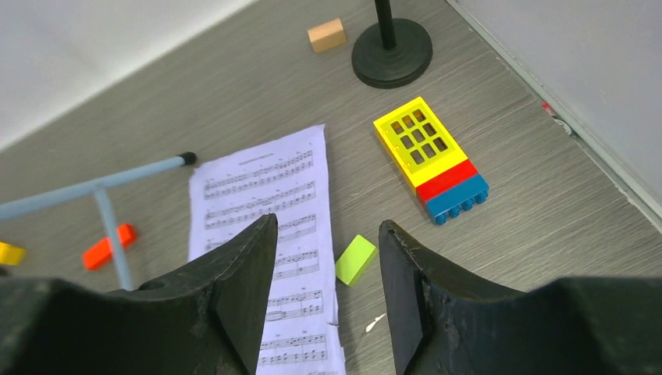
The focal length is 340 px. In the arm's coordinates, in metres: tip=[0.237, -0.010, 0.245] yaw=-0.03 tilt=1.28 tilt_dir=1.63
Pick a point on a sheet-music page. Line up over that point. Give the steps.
Sheet-music page: pixel (269, 179)
Going straight down, the gripper lands at: (391, 286)
Error right in the picture ~ -0.145 m
Error up in the picture ~ 0.135 m
Picture right, in the arm's axes = (cos(yaw), sin(yaw)) = (cos(-0.03), sin(-0.03)) = (1.000, -0.030)
Picture up, in the arm's axes = (-sin(yaw), cos(yaw)) = (0.030, 1.000)
Move = error right * picture right + error up * picture up = -0.145 * (1.000, -0.030) + 0.135 * (0.030, 1.000) = (-0.141, 0.139) m
New position = tip + move = (0.237, -0.010) + (-0.141, 0.139) = (0.096, 0.129) m
Distance to move = sqrt((-0.141)**2 + 0.139**2) = 0.198 m
Lined up already (within 0.02 m)? 0.198 >= 0.02, so no
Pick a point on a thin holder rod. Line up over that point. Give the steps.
Thin holder rod: pixel (102, 197)
Going straight down, the gripper lands at: (391, 286)
Error right in the picture ~ -0.280 m
Error up in the picture ~ 0.082 m
Picture right, in the arm's axes = (cos(yaw), sin(yaw)) = (cos(-0.03), sin(-0.03)) = (1.000, -0.030)
Picture up, in the arm's axes = (-sin(yaw), cos(yaw)) = (0.030, 1.000)
Move = error right * picture right + error up * picture up = -0.280 * (1.000, -0.030) + 0.082 * (0.030, 1.000) = (-0.278, 0.090) m
New position = tip + move = (0.237, -0.010) + (-0.278, 0.090) = (-0.041, 0.080) m
Distance to move = sqrt((-0.278)**2 + 0.090**2) = 0.292 m
Lined up already (within 0.02 m)? 0.292 >= 0.02, so no
